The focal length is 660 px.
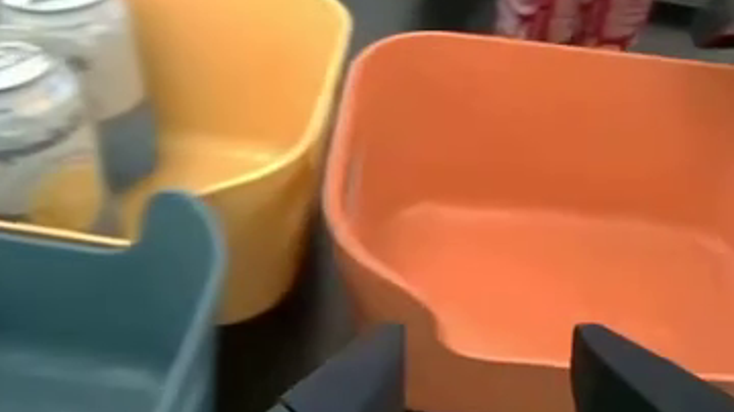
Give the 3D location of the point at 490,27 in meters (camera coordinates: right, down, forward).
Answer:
(0.120, -0.171, 0.635)

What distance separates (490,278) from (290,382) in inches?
5.38

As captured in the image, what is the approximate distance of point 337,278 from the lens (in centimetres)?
39.7

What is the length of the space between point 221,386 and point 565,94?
253 mm

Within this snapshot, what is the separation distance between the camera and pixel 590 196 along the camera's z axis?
42.8 centimetres

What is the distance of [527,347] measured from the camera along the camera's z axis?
0.364m

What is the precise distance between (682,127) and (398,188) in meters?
0.179

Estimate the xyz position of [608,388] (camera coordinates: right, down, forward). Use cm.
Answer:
(3.2, 2.4, 8.4)

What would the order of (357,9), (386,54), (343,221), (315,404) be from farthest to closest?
(357,9) → (386,54) → (343,221) → (315,404)

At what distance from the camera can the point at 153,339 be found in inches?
13.16

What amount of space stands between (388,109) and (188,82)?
0.140 m

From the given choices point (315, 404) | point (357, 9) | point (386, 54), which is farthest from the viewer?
point (357, 9)

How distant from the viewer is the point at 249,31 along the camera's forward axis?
419mm

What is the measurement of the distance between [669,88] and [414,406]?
0.233m

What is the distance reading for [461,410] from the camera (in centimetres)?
30.6

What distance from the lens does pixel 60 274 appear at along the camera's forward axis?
31.4 cm

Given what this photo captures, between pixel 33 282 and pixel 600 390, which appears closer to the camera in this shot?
pixel 600 390

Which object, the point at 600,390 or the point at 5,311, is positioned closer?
the point at 600,390

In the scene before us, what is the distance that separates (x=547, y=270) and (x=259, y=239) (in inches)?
7.37

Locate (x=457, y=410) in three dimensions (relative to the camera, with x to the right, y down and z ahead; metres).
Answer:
(0.043, 0.098, 0.306)

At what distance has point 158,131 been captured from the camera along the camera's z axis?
1.507 ft

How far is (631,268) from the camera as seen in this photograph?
1.342 feet

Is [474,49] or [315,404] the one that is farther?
[474,49]
